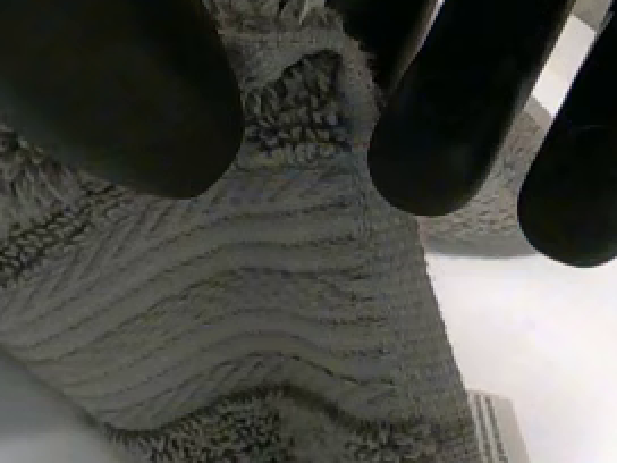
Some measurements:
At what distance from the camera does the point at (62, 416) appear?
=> The depth is 17.1 cm.
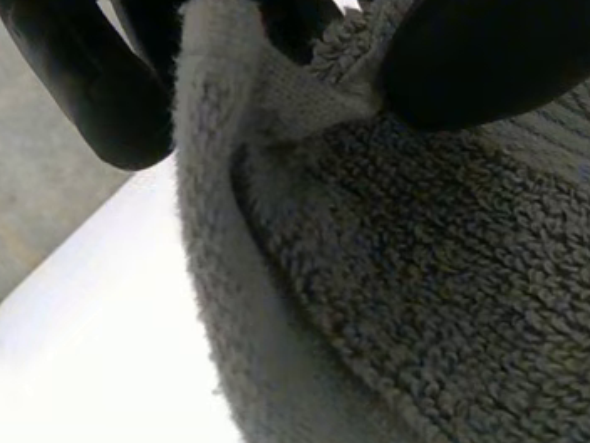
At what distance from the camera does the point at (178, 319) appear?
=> The depth is 34.6 cm.
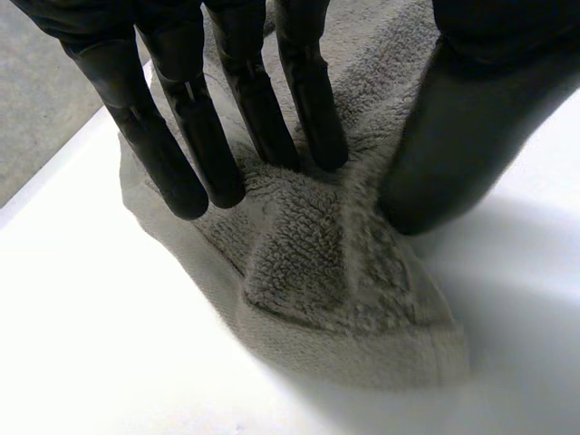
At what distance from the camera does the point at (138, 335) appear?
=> The depth is 16.2 cm.
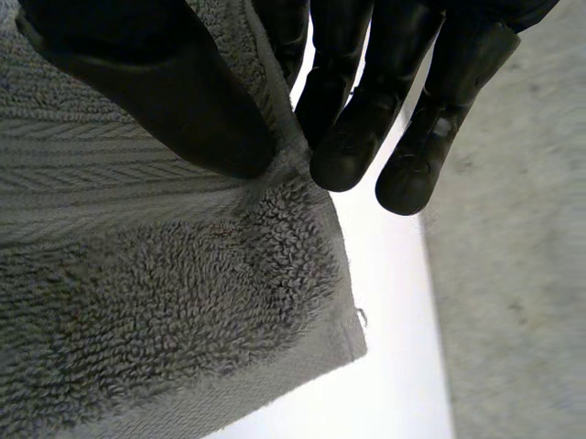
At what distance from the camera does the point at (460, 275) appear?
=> The depth is 51.5 cm.
